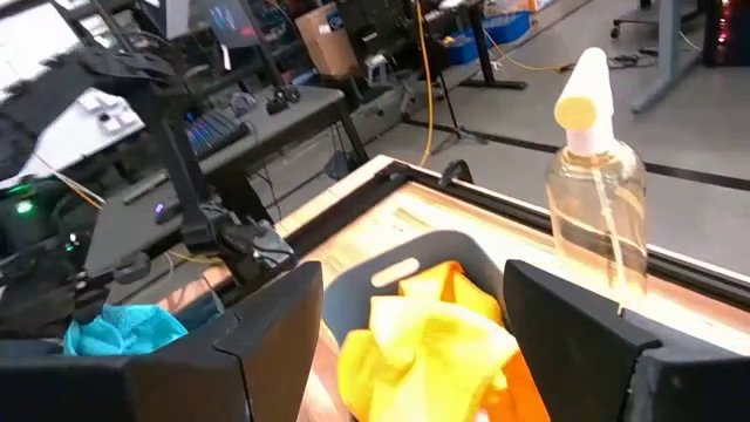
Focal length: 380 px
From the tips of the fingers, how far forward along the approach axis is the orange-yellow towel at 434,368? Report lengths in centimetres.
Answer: around 14.4 centimetres
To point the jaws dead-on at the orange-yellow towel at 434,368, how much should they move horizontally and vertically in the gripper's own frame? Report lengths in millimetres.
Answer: right by 30 millimetres, down by 167 millimetres
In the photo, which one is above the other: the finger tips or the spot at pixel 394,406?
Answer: the finger tips
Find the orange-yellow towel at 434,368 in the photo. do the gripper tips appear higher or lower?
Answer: higher
